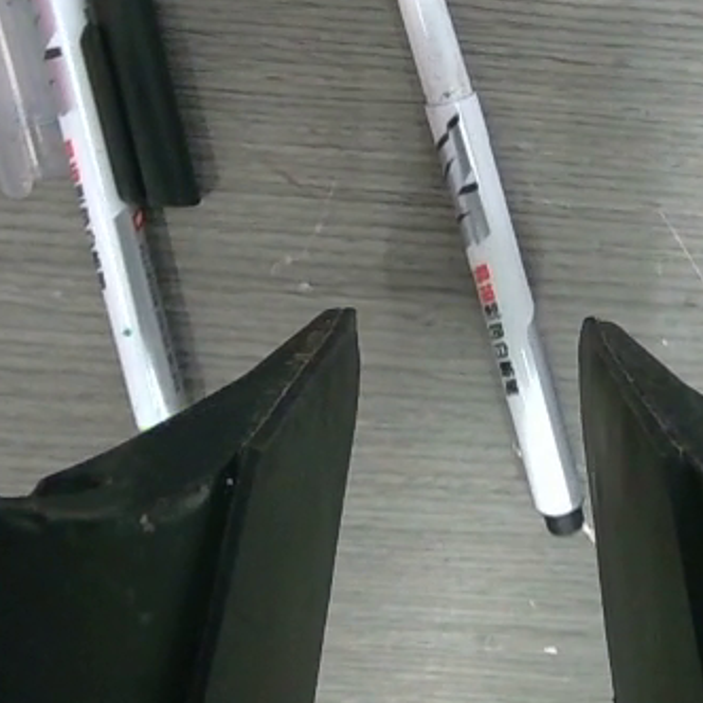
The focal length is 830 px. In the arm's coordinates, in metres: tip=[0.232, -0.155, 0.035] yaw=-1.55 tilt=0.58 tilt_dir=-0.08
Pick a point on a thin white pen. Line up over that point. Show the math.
Thin white pen: pixel (456, 117)
Going straight down, the gripper lands at: (458, 288)
Offset right in the image ≈ -0.001 m
Offset up in the image ≈ 0.036 m
Image right, in the arm's axes = (cos(yaw), sin(yaw)) = (cos(-1.55), sin(-1.55)) = (0.021, -1.000)
Image up, in the arm's axes = (-sin(yaw), cos(yaw)) = (1.000, 0.021)
Move = offset right × image right + offset up × image up = -0.001 × (0.021, -1.000) + 0.036 × (1.000, 0.021) = (0.036, 0.002) m
Target = tip + move = (0.232, -0.155) + (0.036, 0.002) = (0.268, -0.153) m
Length of the move = √(0.036² + 0.002²) = 0.036 m
Lined up before moving (within 0.02 m)? 0.036 ≥ 0.02, so no
